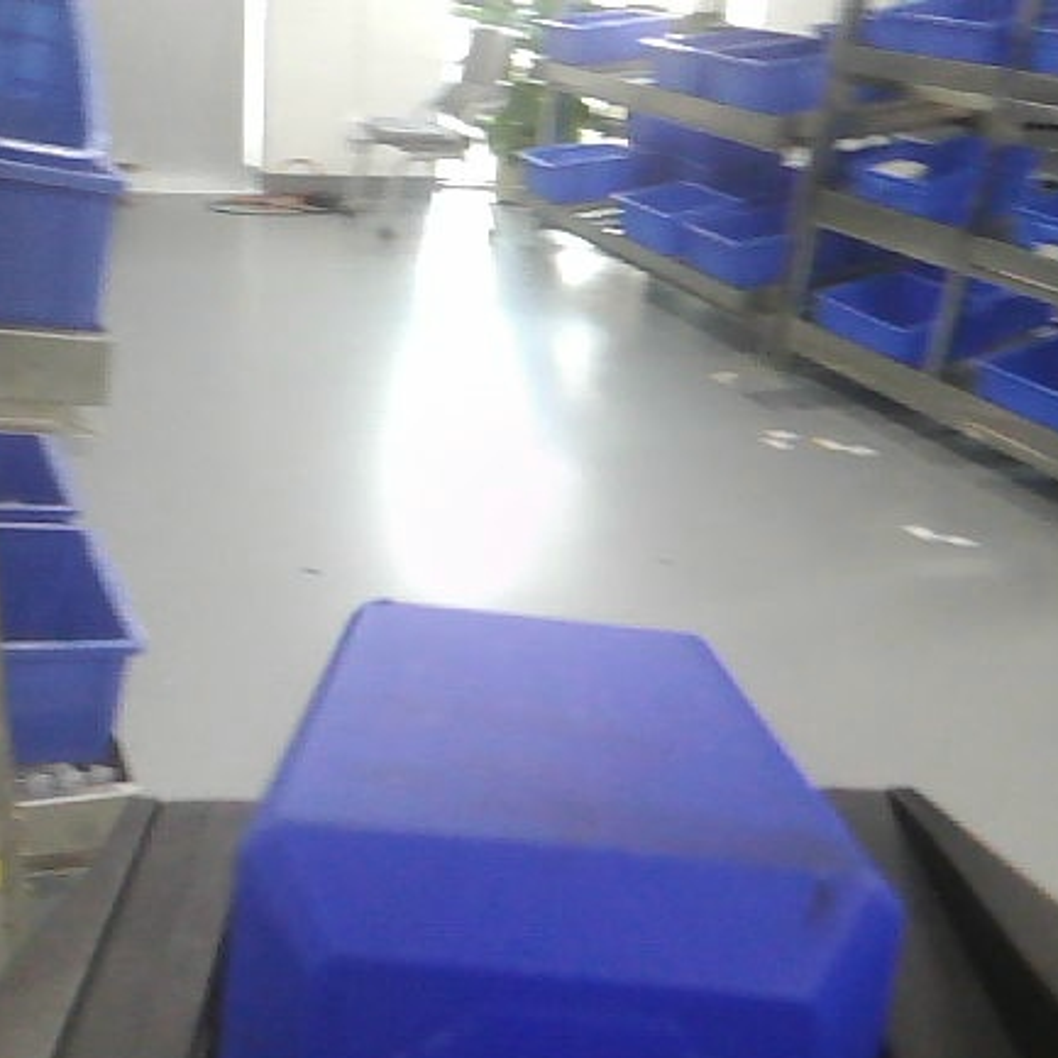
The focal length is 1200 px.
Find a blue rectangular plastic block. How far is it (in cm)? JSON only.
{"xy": [548, 890], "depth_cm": 7.5}
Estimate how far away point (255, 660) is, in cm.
220.8
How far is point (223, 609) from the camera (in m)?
2.375
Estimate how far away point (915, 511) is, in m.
3.203
